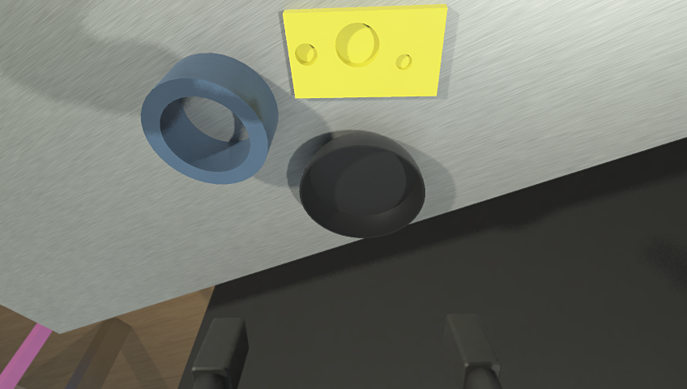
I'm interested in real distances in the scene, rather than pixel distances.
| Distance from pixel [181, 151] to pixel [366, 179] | 7 inches |
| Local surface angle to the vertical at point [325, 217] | 10 degrees |
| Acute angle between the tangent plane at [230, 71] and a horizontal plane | 90 degrees |
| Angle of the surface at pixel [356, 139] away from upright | 9 degrees |
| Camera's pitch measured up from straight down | 43 degrees |
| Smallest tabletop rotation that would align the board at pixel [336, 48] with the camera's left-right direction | 3 degrees |
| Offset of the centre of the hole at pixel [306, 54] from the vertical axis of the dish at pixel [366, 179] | 6 inches |
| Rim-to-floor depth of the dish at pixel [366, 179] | 1 inch |
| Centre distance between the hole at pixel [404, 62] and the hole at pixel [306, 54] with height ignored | 3 inches |
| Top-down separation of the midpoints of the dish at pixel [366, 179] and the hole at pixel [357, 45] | 6 inches |
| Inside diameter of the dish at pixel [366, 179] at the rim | 5 inches |
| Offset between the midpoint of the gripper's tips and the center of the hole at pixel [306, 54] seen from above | 2 inches |
